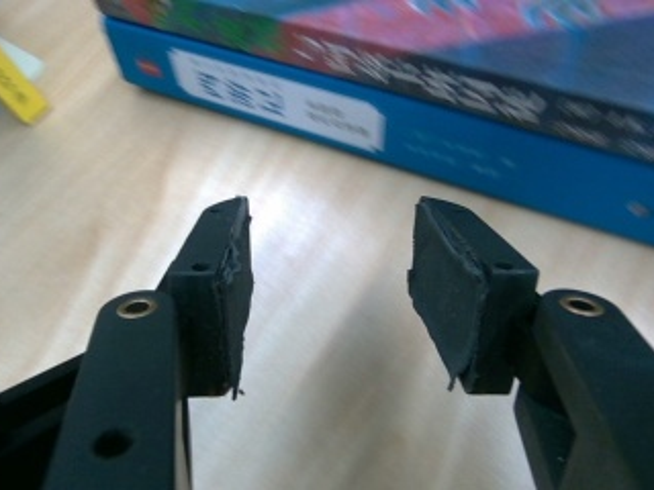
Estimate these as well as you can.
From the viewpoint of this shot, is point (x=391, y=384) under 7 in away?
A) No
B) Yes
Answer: B) Yes
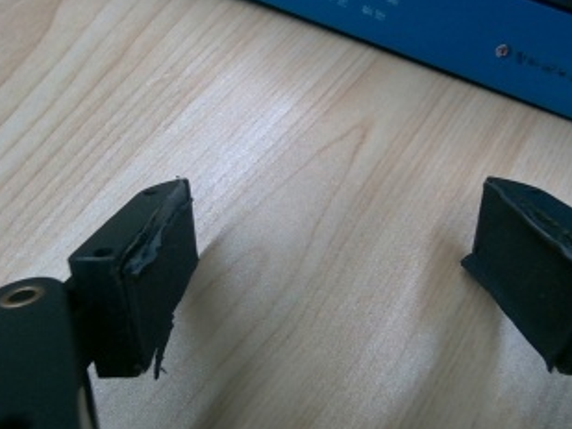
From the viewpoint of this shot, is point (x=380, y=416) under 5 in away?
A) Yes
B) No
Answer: A) Yes
